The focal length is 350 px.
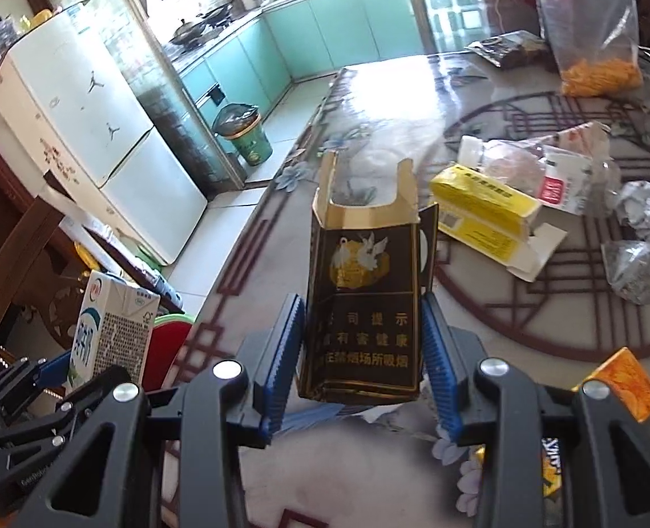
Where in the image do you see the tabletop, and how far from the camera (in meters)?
(535, 96), 0.429 meters

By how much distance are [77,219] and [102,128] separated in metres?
1.054

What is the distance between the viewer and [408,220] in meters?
0.107

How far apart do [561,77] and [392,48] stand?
234.3 centimetres

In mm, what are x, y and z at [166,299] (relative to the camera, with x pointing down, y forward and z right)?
(99, 829, -402)

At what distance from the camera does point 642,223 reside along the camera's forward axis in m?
0.221

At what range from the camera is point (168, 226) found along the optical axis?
5.946 ft

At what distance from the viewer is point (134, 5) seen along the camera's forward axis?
3.820ft

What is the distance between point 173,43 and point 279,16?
89.4 centimetres

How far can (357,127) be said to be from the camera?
1.806 feet

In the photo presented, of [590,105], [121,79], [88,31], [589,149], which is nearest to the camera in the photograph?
[589,149]

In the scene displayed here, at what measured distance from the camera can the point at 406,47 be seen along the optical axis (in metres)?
2.253

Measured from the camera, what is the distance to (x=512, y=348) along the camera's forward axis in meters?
0.259

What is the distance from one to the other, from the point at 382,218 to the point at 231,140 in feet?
6.920

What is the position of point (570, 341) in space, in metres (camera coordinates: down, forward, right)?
(0.073, 0.236, 0.201)

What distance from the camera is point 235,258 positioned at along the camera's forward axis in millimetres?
465

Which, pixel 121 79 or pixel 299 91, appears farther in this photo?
pixel 299 91

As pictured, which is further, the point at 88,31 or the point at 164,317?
the point at 88,31
